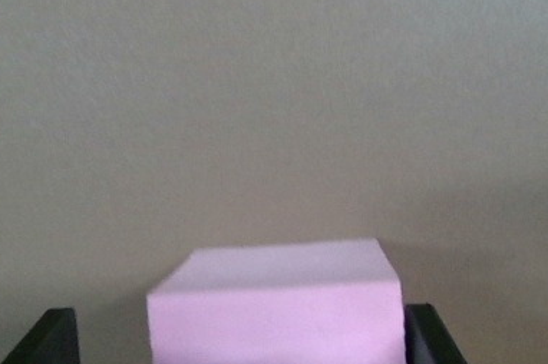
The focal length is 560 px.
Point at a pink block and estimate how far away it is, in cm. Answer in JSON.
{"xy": [279, 340], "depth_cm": 13.3}
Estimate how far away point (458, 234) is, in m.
0.19
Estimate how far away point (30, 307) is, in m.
0.20
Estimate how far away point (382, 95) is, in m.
0.20
